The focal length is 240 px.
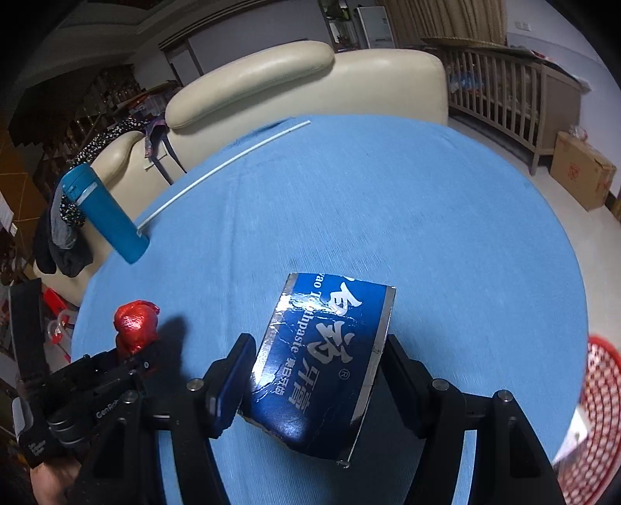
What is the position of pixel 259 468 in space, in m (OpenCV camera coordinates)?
(-0.039, 0.141, 0.127)

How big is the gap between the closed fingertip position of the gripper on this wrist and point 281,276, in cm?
11.6

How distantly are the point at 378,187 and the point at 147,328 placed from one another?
0.978 ft

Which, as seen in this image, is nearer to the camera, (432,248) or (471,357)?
(471,357)

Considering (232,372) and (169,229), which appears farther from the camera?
(169,229)

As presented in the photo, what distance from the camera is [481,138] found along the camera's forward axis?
144.1 cm

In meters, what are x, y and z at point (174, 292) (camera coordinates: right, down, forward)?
(-0.181, 0.025, 0.270)

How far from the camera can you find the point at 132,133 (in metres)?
0.586

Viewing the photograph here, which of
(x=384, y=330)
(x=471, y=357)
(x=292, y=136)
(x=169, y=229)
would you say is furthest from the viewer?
(x=292, y=136)

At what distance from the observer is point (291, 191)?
33.1cm

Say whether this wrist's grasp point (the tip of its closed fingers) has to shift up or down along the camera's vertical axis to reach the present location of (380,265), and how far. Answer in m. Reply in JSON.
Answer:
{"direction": "up", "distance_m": 0.044}

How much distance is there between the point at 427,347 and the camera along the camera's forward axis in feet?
0.505

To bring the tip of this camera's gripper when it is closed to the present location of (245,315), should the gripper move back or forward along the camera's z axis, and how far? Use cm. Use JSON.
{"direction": "forward", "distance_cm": 8.8}

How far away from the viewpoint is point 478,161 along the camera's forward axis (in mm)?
273

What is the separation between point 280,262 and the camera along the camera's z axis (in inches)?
9.71

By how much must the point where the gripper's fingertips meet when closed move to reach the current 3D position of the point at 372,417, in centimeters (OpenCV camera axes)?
(3.8, 6.0, 0.6)

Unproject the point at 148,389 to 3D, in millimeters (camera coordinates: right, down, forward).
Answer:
(-179, 125, 189)

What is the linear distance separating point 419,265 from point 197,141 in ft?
2.343

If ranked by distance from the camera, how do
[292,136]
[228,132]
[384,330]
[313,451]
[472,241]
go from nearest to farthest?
[313,451] < [384,330] < [472,241] < [292,136] < [228,132]

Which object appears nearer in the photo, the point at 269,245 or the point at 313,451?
the point at 313,451

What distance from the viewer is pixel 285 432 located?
0.077 m

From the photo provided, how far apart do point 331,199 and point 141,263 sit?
13.63 inches

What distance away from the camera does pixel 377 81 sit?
0.495 m

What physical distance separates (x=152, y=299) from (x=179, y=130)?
578mm

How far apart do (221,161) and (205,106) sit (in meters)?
0.187

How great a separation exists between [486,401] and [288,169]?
0.411m

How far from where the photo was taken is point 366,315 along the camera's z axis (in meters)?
0.101
